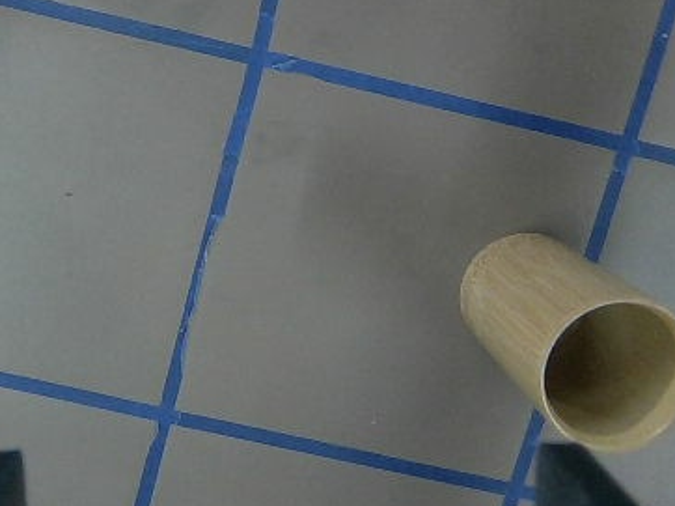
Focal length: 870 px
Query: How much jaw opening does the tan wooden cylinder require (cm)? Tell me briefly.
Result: It measures about 7 centimeters.
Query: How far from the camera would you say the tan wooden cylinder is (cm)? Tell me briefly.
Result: The depth is 48 centimeters.
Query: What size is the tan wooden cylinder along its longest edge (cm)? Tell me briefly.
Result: That's around 14 centimeters.
